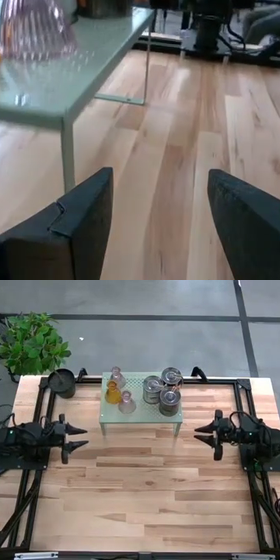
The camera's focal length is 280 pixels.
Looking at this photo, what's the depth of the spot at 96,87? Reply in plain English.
It's roughly 201 mm from the lens.
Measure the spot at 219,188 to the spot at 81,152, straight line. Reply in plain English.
That's roughly 301 mm.
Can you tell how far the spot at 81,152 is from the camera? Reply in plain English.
About 375 mm.
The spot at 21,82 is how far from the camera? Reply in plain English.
The spot at 21,82 sits about 186 mm away.
